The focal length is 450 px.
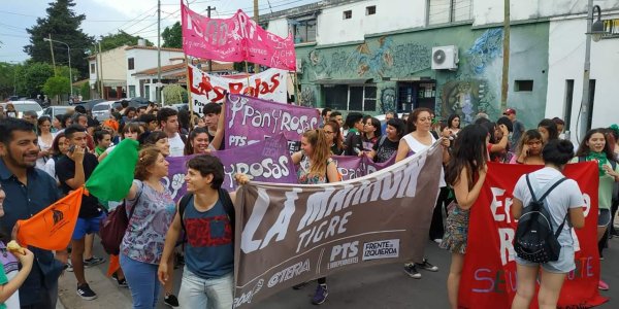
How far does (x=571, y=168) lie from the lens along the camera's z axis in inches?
157

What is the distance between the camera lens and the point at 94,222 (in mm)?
4730

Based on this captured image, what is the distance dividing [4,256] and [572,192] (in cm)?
343

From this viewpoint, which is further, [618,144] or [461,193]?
[618,144]

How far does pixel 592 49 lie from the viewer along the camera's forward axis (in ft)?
46.0

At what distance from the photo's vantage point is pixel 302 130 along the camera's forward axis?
22.1 ft

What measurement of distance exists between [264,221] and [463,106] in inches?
653

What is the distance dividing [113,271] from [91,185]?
1971mm

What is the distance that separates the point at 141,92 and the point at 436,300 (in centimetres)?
4652

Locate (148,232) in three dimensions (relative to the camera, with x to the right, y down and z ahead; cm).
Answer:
(-117, 56, 329)

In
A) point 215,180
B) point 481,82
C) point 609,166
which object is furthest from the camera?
point 481,82

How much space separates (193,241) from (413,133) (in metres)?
2.96

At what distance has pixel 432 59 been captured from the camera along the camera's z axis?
18797 mm

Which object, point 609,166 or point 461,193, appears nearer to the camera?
point 461,193

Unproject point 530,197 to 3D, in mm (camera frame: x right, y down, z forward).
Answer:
(1567, 303, 3219)

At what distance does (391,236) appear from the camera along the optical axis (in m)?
4.45

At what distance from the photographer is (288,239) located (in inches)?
137

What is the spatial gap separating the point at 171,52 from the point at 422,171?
167 feet

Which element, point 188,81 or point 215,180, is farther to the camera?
point 188,81

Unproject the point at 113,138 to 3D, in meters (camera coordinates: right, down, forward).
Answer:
(-3.22, -0.26, 7.50)

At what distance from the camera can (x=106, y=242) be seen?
3439 millimetres

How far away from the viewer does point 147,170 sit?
333 cm

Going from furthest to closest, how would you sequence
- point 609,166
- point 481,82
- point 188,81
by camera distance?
point 481,82, point 188,81, point 609,166
